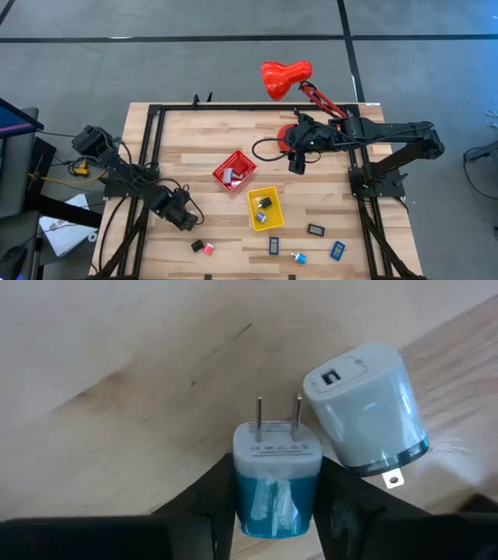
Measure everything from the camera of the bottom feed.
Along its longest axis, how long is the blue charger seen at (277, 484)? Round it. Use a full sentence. Taking its longest dimension, the blue charger seen at (277, 484) measures about 4 cm.
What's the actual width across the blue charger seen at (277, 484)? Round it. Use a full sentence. From the image, the width of the blue charger seen at (277, 484) is estimated at 3 cm.
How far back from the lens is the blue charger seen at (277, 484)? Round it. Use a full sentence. The distance from the camera to the blue charger seen at (277, 484) is 8 cm.
